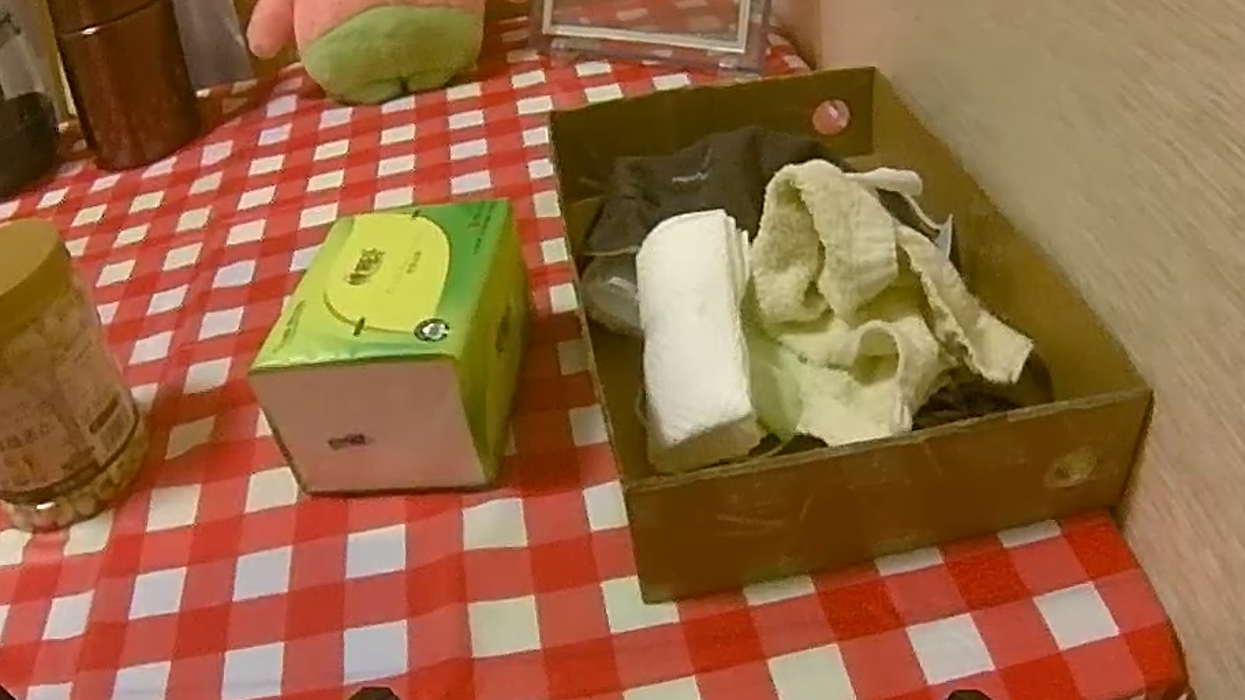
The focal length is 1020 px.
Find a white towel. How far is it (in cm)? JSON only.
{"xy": [691, 265], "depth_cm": 46.2}
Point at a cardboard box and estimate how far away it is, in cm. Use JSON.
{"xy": [388, 370], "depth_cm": 41.2}
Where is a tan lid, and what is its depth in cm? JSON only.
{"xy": [2, 277], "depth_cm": 40.9}
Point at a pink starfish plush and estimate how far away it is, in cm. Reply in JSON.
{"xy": [381, 12], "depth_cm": 74.3}
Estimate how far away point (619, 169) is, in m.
0.56
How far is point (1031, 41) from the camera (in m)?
0.42
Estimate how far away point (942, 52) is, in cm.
52.7
